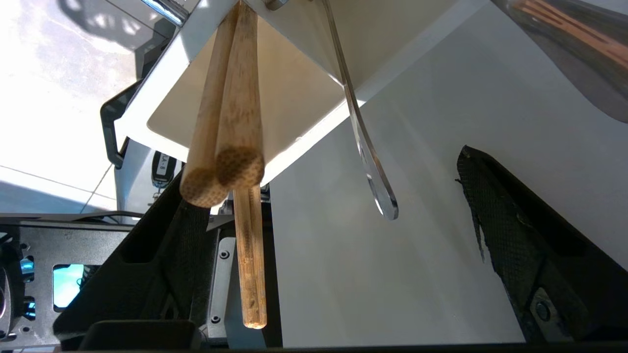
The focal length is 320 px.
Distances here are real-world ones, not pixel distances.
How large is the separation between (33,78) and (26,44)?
79 mm

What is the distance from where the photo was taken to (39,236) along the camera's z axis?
0.322m

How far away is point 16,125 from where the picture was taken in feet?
2.602

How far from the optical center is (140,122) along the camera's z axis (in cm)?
15.0

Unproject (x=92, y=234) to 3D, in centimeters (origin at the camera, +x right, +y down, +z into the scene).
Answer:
(-23.4, 5.8, 33.5)

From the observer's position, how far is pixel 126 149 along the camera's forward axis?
616 mm

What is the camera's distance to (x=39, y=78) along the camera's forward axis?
2.375ft

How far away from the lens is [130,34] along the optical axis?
2.258 feet

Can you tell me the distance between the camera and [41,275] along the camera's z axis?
1.074 ft

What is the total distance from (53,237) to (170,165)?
6.05 inches

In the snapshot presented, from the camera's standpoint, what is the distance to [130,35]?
690 mm

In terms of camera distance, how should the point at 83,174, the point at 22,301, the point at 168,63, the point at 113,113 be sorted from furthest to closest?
the point at 83,174 → the point at 113,113 → the point at 22,301 → the point at 168,63

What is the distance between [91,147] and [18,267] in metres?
0.643

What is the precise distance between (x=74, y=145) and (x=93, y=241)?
67.2cm

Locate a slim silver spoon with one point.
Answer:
(366, 146)

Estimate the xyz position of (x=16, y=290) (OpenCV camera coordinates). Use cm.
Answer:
(-29.8, 11.1, 31.9)

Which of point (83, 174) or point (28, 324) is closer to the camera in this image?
point (28, 324)

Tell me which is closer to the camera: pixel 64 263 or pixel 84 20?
pixel 64 263
